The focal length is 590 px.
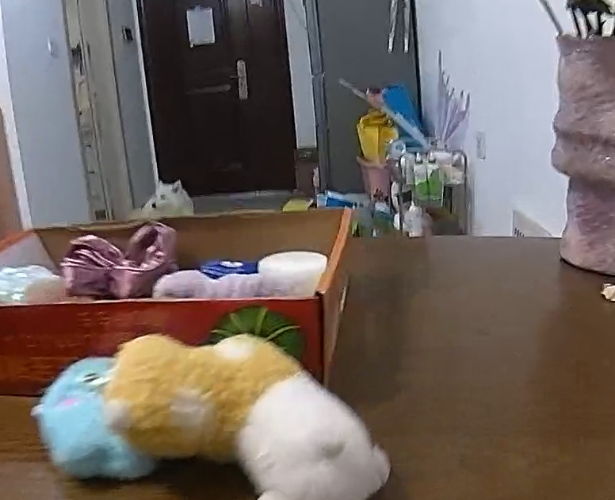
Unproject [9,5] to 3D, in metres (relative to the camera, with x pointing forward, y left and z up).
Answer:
(2.546, 1.430, 1.322)

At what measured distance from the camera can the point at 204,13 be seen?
177.88 inches

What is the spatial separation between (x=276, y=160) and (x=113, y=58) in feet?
5.124

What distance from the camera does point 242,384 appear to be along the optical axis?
0.263m

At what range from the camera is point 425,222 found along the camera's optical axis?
213.8 centimetres

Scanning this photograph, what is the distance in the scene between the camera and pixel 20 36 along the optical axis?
2.665 metres

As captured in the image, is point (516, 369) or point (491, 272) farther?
point (491, 272)

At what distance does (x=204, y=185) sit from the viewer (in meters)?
4.911

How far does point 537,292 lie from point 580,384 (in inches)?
6.63

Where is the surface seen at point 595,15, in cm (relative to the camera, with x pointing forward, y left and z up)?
(50.5, -28.5, 24.5)

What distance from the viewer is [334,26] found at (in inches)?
115.26

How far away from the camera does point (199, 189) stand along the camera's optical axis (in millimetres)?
4921

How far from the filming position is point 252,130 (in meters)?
4.788

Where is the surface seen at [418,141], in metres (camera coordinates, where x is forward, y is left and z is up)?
(2.359, -0.450, 0.450)

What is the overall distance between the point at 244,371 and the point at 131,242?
298 mm

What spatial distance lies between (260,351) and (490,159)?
1.665m

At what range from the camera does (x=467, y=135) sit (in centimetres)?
205.6

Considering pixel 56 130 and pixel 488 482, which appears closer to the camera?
pixel 488 482

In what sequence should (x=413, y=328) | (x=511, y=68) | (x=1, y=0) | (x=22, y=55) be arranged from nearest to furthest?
(x=413, y=328) < (x=511, y=68) < (x=1, y=0) < (x=22, y=55)

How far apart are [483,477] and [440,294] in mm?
254

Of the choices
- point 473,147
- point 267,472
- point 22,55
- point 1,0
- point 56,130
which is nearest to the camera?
point 267,472

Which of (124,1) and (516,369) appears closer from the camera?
(516,369)

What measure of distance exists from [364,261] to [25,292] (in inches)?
13.06
